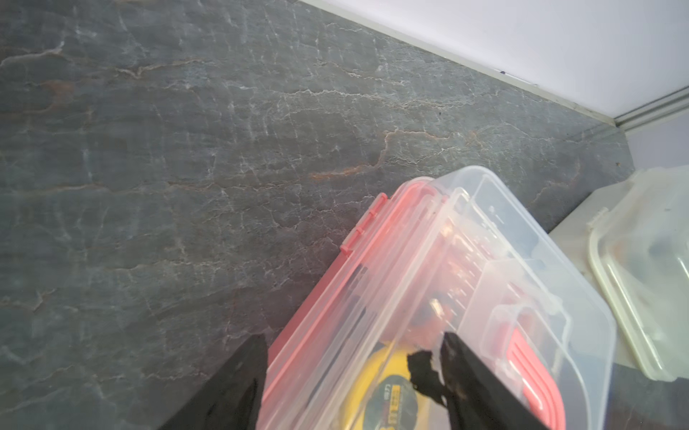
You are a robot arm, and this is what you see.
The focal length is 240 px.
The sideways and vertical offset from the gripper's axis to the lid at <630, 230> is 29 cm right and 4 cm down.
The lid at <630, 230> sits 33 cm from the gripper's fingertips.
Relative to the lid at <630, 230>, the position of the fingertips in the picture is lower.
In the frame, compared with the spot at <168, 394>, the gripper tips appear higher.
